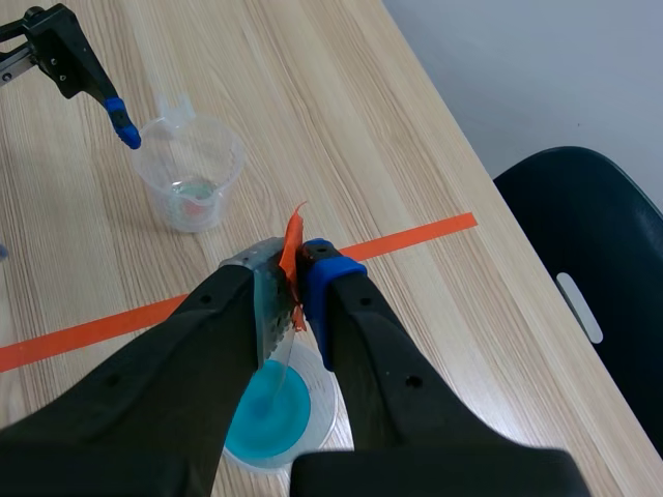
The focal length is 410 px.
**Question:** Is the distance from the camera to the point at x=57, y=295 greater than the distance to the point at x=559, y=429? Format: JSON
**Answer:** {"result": false}

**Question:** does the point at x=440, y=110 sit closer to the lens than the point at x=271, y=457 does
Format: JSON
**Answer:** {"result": false}

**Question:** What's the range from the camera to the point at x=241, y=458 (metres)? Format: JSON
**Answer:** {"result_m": 0.338}

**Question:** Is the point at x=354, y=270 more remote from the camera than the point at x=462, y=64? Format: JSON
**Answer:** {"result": false}

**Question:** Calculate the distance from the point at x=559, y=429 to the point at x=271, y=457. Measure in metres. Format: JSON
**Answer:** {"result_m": 0.313}

